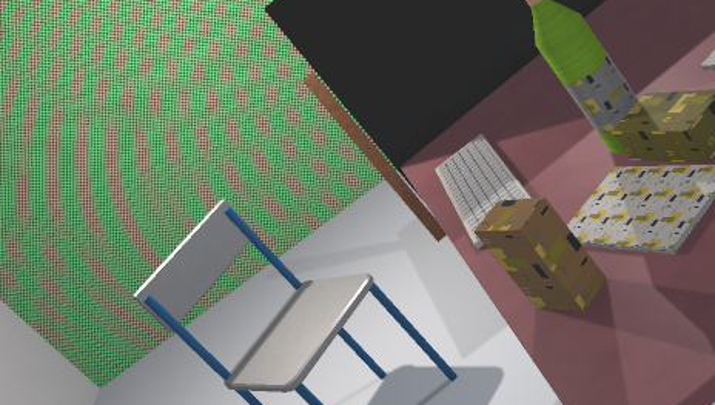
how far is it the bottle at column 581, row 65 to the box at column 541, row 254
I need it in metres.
Around 0.39 m.

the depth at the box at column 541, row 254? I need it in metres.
Around 1.17 m.

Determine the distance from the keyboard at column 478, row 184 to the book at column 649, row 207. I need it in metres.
Around 0.50 m.

